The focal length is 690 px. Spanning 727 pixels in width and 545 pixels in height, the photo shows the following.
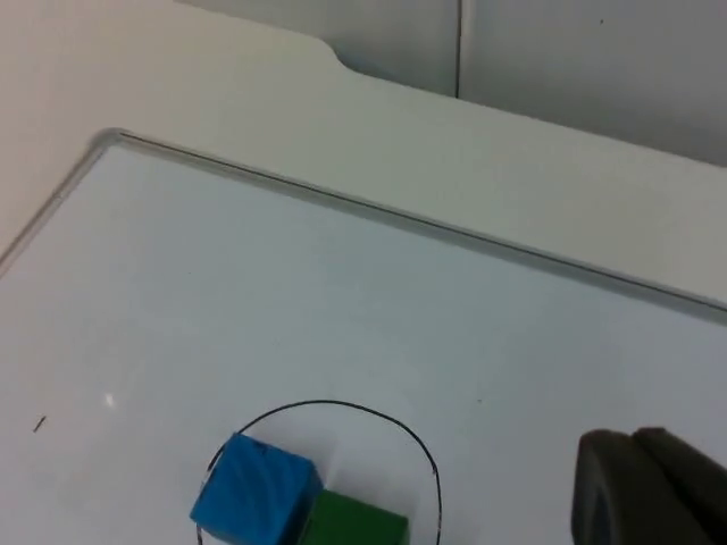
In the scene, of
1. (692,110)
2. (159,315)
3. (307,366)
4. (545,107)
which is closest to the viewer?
(307,366)

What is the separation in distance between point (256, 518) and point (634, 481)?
294 millimetres

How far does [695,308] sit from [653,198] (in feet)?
0.321

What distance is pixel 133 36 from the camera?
2.192 feet

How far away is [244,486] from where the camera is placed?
37.0 centimetres

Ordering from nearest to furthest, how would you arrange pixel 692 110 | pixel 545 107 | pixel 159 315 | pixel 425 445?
pixel 425 445
pixel 159 315
pixel 692 110
pixel 545 107

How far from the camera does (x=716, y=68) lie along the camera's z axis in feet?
1.644

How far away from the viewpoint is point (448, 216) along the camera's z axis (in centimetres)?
52.6

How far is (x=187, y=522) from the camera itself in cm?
41.6

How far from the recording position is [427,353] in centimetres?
46.2

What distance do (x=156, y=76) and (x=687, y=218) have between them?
46.6 cm

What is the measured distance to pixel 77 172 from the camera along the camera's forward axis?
1.899 feet

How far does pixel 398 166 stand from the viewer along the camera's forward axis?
55.6 cm

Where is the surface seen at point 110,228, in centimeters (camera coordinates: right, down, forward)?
(-19.6, -4.9, 54.3)

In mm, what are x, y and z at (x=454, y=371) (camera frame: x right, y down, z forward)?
(61, 52, 454)

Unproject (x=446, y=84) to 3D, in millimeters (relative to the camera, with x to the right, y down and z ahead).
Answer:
(76, -186, 623)

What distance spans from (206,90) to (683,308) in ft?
1.413

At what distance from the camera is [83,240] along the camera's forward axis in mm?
540

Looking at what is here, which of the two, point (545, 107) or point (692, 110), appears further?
point (545, 107)

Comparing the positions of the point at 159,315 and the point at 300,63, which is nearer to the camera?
the point at 159,315

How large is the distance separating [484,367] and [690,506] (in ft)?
1.198

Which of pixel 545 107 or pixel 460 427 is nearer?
pixel 460 427

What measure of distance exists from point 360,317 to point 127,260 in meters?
0.186
